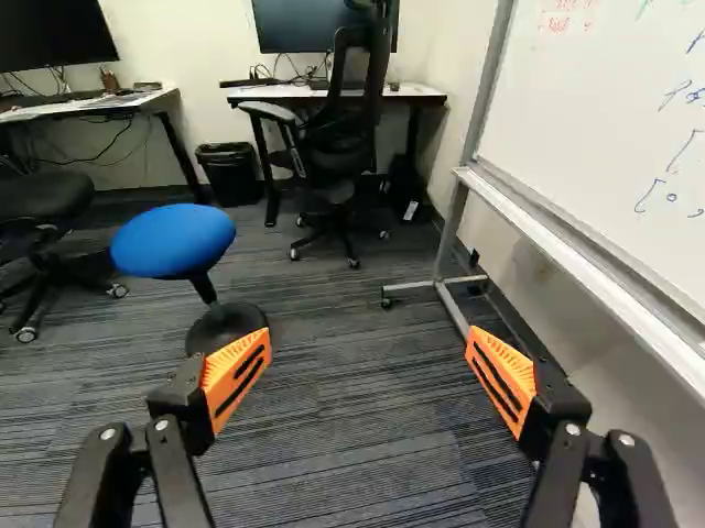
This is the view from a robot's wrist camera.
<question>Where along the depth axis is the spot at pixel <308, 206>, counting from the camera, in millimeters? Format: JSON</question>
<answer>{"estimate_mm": 2090}</answer>
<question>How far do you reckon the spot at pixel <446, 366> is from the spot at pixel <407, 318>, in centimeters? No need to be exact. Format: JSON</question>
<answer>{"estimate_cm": 29}</answer>
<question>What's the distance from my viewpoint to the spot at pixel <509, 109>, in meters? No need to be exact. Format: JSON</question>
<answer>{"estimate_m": 0.72}</answer>
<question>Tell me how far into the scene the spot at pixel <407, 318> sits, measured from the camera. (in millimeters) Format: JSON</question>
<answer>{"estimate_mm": 1264}</answer>
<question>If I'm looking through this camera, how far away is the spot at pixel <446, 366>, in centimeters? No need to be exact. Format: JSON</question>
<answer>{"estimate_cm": 107}</answer>
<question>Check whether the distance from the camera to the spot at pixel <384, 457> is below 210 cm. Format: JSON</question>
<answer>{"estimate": true}</answer>
